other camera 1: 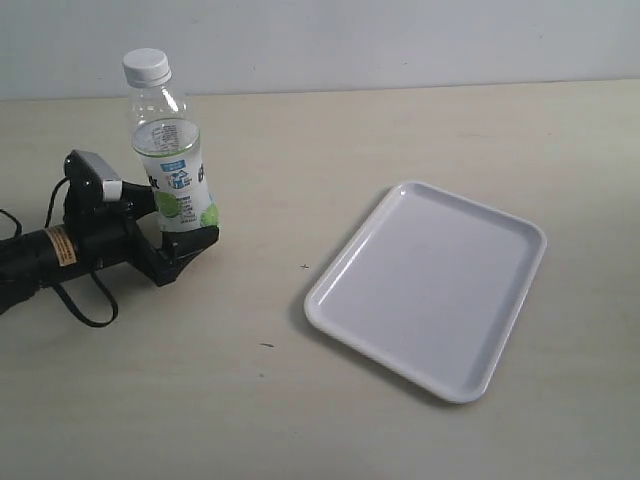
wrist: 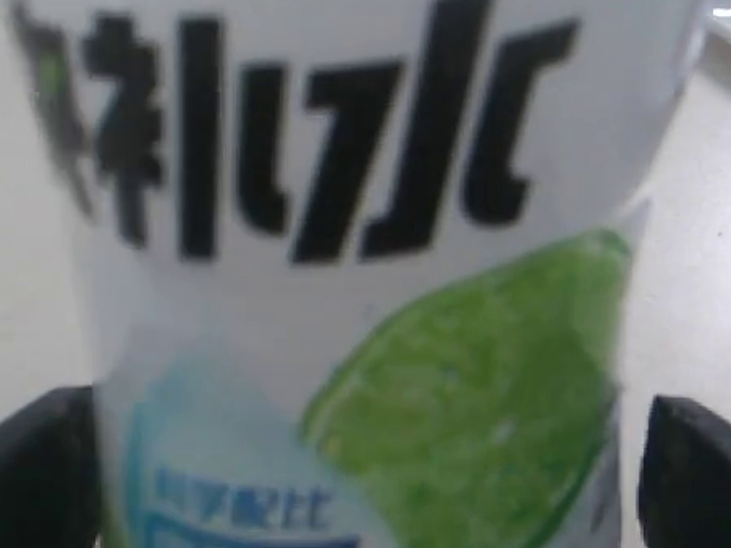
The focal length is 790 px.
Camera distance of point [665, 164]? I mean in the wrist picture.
23.3 centimeters
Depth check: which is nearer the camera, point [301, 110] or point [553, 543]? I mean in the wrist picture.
point [301, 110]
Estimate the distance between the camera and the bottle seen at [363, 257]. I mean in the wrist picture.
5.5 centimeters
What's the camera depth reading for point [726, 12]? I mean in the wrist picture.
32.1 centimeters
